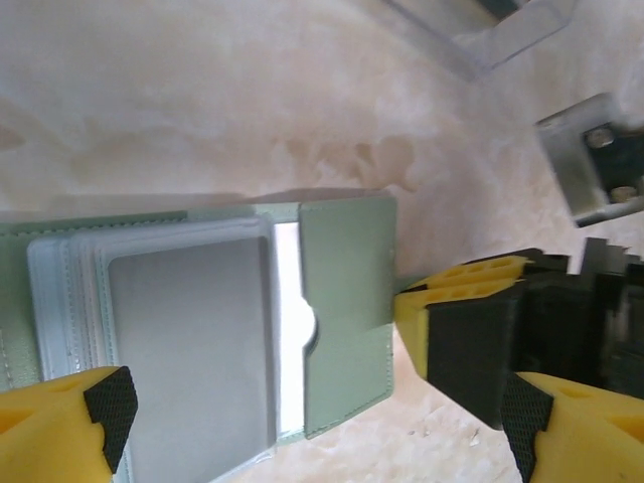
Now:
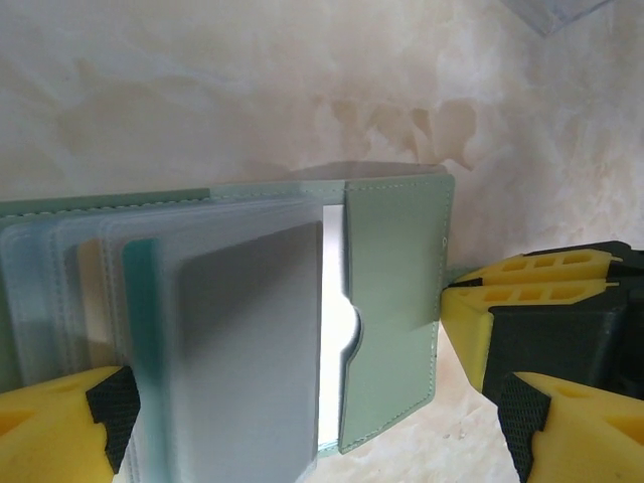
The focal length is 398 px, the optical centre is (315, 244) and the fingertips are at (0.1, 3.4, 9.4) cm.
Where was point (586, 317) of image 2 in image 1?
[495, 306]
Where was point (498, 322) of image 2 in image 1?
[432, 316]
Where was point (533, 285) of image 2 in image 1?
[463, 286]
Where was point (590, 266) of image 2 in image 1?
[508, 268]
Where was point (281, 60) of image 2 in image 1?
[243, 111]
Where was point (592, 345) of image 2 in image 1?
[502, 329]
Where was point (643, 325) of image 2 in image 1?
[539, 310]
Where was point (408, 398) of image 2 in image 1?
[367, 392]
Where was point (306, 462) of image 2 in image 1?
[259, 446]
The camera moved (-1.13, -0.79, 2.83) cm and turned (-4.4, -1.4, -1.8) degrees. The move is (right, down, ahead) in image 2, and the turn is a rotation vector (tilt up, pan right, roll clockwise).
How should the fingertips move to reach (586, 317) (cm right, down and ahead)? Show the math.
Same point in image 1: (495, 306)
Lens distortion: small
Corrected for the turn = (495, 306) rotated by (4.4, 1.4, 1.8) degrees = (503, 281)
Parallax in x = 503 - 586 = -83 px
Pixels from centre = 503 - 315 = 188 px
Depth = (focal length × move right - pixels from centre × move ahead) / parallax = (398 × (-1.13) - 188 × 2.83) / (-83) = (-449.74 - 532.04) / (-83) = -981.78 / (-83) = 11.8 cm
Right of the camera ≈ 8.2 cm
Down from the camera ≈ 2.2 cm
From the fingertips = (right, down, depth) - fingertips = (8.2, 2.2, 11.8) - (0.1, 3.4, 9.4) = (8.1, -1.2, 2.4) cm
Between the fingers? no
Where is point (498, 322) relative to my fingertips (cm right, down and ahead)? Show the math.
Same point in image 1: (432, 316)
Lens distortion: small
Corrected for the turn = (432, 316) rotated by (4.4, 1.4, 1.8) degrees = (439, 289)
Parallax in x = 439 - 498 = -59 px
Pixels from centre = 439 - 315 = 124 px
Depth = (focal length × move right - pixels from centre × move ahead) / parallax = (398 × (-1.13) - 124 × 2.83) / (-59) = (-449.74 - 350.92) / (-59) = -800.66 / (-59) = 13.6 cm
Right of the camera = (x - centre x) × depth / focal length = (498 - 315) × 13.6 / 398 = 6.3 cm
Down from the camera = (y - centre y) × depth / focal length = (322 - 244) × 13.6 / 398 = 2.7 cm
From the fingertips = (right, down, depth) - fingertips = (6.3, 2.7, 13.6) - (0.1, 3.4, 9.4) = (6.2, -0.7, 4.2) cm
Between the fingers? no
